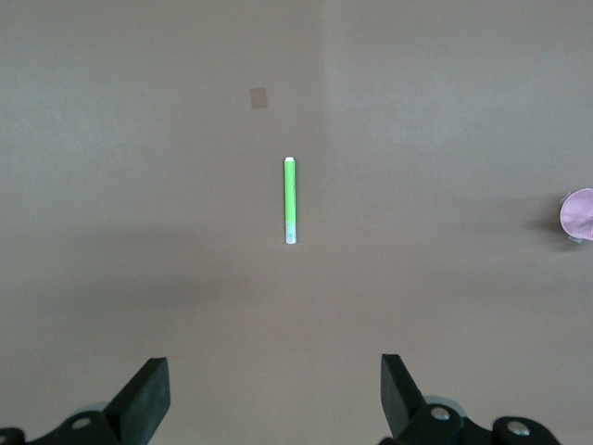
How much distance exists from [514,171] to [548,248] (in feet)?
0.469

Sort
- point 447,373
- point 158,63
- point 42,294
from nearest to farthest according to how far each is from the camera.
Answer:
point 158,63 < point 42,294 < point 447,373

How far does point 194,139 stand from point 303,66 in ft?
0.640

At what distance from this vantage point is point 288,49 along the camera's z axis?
521mm

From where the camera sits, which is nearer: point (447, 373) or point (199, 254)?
point (199, 254)

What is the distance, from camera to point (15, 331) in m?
0.579

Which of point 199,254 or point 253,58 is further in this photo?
point 199,254

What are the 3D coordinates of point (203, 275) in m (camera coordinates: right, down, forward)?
(-0.154, 0.079, 0.575)

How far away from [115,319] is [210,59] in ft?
1.424

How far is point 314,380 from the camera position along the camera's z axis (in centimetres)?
61.2

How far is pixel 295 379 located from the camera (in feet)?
2.002

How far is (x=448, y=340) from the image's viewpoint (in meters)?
0.607

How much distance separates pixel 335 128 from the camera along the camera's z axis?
1.780ft

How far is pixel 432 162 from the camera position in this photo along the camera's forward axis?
1.824 ft

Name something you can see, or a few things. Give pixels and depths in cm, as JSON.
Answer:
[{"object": "holder", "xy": [577, 215], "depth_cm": 55.5}, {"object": "green pen", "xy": [289, 201], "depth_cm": 55.4}]

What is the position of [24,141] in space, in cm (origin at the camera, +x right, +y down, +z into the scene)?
(-41.0, -12.7, 53.0)

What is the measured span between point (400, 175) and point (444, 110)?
0.116 m

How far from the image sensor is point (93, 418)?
0.348 feet
